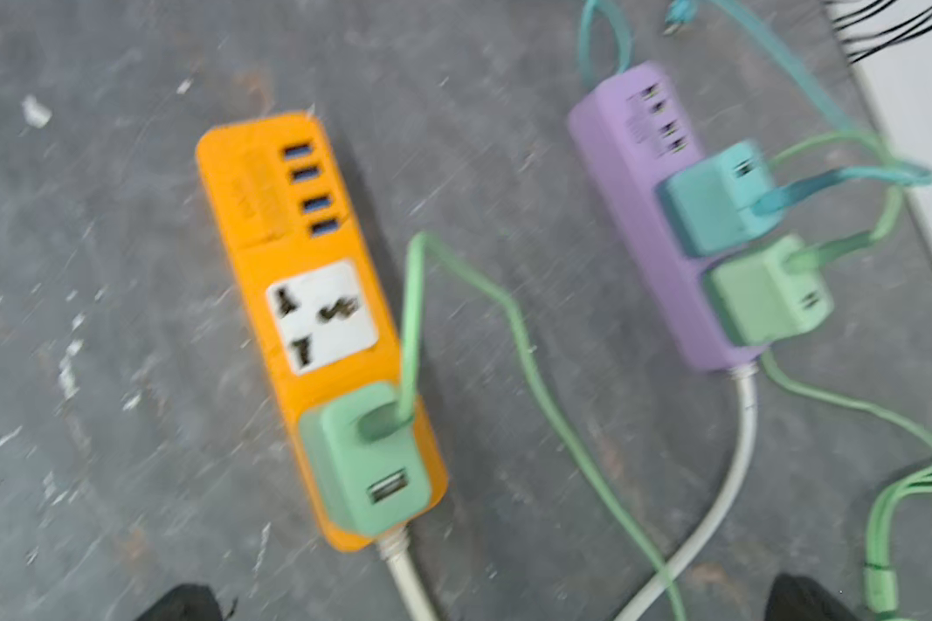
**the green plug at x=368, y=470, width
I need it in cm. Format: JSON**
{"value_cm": 3.9}

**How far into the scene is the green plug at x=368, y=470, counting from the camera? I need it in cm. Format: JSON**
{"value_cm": 20.6}

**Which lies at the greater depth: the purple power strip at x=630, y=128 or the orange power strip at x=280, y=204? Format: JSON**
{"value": "purple power strip"}

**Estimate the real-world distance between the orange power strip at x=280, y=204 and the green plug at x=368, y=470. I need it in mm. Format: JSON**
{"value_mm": 101}

